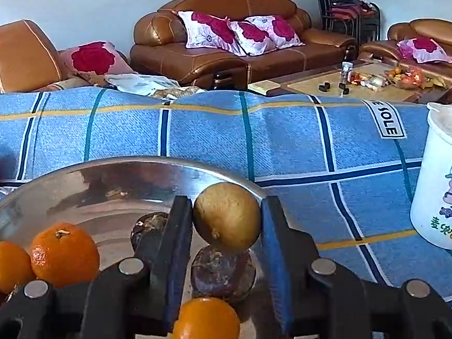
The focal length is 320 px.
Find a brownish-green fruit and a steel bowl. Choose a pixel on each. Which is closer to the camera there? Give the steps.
Brownish-green fruit: at (226, 211), depth ~ 11.1 cm
Steel bowl: at (103, 195), depth ~ 25.1 cm
Compare the depths: 11.1 < 25.1
Closer: brownish-green fruit
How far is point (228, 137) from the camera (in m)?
0.296
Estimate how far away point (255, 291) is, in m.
0.180
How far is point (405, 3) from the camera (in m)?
3.312
